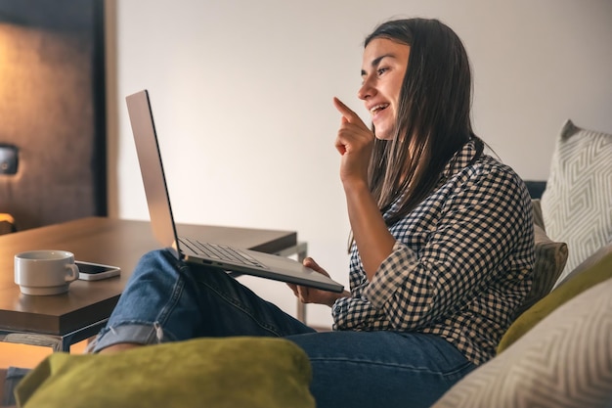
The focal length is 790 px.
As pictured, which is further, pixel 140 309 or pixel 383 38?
pixel 383 38

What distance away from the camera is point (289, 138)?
10.0ft

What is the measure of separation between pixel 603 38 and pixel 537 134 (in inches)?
14.7

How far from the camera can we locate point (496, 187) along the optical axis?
4.49 feet

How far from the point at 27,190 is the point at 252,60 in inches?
45.2

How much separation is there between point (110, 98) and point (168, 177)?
0.43 metres

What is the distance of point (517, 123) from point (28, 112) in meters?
2.01

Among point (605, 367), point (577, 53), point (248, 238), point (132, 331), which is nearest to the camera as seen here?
point (605, 367)

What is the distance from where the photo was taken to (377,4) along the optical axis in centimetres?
286

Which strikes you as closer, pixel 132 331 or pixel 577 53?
pixel 132 331

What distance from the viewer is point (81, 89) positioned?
3.29m

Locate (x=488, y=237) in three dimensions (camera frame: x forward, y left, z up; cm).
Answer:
(131, -30, -6)

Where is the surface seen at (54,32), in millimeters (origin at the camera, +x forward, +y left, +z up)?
(3275, 1047, 712)

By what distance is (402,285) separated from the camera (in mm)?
1280

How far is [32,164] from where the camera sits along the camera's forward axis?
3.36 metres

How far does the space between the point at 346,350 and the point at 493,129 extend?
1759 millimetres

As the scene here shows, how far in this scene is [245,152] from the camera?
3.13 meters

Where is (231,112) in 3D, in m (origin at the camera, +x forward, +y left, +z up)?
(3.14, 0.30, 0.37)

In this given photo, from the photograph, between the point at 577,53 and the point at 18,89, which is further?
the point at 18,89

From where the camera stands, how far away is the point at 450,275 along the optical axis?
128cm

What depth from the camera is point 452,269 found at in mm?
1281

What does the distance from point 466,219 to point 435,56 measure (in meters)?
0.43

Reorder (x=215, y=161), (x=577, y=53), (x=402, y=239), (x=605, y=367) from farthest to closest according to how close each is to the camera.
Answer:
(x=215, y=161) → (x=577, y=53) → (x=402, y=239) → (x=605, y=367)
